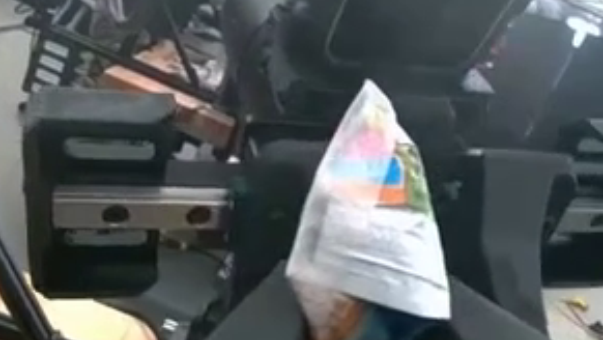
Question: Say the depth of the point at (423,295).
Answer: roughly 0.089 meters

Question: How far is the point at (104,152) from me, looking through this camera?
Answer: roughly 0.159 meters

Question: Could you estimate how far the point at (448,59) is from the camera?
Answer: roughly 0.193 meters

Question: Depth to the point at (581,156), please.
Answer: roughly 0.199 meters

